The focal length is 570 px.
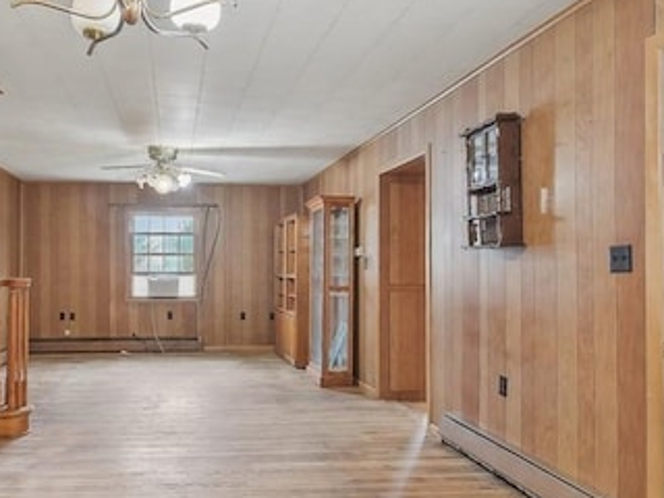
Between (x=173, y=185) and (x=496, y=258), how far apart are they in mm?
3571

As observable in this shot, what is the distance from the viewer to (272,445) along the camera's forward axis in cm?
377

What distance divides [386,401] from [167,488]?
2.71m

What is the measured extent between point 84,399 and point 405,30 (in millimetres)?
3969

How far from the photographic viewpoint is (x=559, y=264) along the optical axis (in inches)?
119

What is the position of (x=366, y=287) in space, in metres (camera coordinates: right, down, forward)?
(0.28, 0.38, 5.69)

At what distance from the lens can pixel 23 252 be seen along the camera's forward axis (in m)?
7.35

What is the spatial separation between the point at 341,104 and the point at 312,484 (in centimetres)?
262

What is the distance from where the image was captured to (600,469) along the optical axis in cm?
273

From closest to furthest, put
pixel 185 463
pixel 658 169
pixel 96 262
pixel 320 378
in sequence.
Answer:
1. pixel 658 169
2. pixel 185 463
3. pixel 320 378
4. pixel 96 262

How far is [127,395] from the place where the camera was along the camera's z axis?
197 inches

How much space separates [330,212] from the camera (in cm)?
609

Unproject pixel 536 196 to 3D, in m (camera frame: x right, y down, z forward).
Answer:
(1.01, -0.27, 3.21)

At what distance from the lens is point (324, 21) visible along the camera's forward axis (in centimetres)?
282

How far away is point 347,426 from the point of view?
4.33 meters

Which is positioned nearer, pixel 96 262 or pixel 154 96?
pixel 154 96

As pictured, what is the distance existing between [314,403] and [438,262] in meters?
1.73

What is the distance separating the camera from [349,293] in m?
6.01

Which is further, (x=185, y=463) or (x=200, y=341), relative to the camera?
(x=200, y=341)

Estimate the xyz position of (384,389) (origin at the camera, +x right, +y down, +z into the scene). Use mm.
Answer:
(430, 1285, 5337)

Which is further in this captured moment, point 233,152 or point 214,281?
point 214,281

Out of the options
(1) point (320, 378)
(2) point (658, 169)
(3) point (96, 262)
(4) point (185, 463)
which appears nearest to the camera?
(2) point (658, 169)

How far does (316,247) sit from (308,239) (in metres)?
0.52
